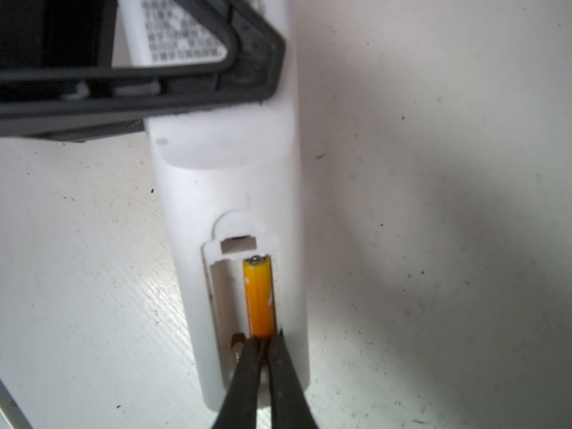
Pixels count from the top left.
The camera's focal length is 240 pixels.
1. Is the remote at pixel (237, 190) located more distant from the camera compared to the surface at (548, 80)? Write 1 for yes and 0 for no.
0
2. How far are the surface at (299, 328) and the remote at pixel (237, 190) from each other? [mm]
53 millimeters
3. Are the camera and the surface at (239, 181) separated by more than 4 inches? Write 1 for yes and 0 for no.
0
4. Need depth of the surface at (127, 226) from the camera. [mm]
176 millimeters
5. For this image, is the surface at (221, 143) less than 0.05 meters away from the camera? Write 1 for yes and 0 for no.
0
